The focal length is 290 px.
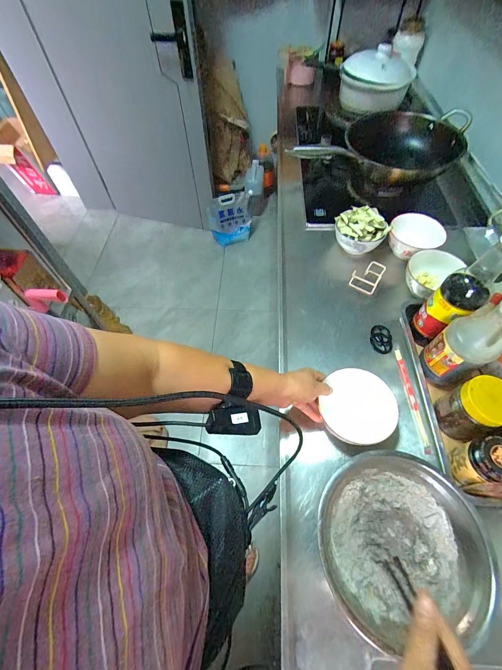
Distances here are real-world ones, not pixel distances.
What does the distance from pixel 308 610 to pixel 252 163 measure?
2294 mm

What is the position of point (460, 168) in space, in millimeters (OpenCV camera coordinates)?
(560, -446, 787)

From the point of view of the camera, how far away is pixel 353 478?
487 millimetres

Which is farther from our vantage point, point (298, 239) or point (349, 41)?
point (349, 41)

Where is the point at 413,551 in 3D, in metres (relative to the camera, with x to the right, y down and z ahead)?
(0.250, 0.333, 0.452)

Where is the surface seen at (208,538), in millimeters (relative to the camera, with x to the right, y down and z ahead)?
(-50, 240, 347)

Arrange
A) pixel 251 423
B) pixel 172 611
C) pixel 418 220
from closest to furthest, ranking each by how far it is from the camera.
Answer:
pixel 172 611 < pixel 251 423 < pixel 418 220

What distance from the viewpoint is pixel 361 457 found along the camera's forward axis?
469 millimetres

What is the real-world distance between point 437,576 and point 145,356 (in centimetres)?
51.5

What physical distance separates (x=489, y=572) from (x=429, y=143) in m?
1.025

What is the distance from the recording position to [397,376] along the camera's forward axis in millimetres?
614

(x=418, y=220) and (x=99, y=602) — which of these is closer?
(x=99, y=602)

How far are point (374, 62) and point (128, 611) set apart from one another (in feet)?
4.739

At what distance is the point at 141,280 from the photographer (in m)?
2.065

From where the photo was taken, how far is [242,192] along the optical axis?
1854 millimetres

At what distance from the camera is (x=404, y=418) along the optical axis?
0.570m

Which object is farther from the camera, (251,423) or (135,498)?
(251,423)

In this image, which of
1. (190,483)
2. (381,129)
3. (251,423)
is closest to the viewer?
(190,483)

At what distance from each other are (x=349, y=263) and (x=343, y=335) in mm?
260

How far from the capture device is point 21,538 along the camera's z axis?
13.6cm

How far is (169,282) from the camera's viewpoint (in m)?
1.976

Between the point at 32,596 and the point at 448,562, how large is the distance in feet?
1.774

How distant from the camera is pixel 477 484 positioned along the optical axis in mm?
456
